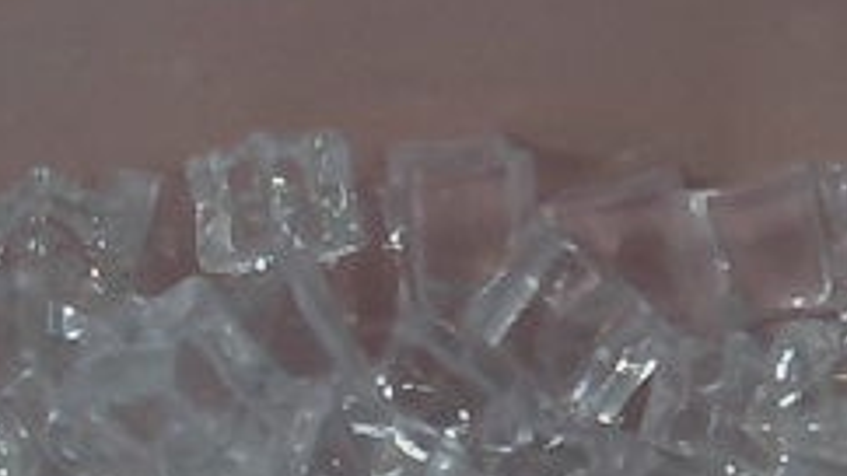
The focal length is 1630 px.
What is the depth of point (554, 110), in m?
0.263
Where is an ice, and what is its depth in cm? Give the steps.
Pixel: (274, 194)
Edge pixels: (197, 210), (356, 186)
Size in the image = √((356 - 197)² + (210 - 186)²) = 161 px
Physical size ≈ 2.4 cm
Depth = focal length · physical size / size in the image = 1630 · 2.4 / 161 = 24.3 cm
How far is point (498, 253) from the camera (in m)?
0.258
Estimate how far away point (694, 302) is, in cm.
25.0
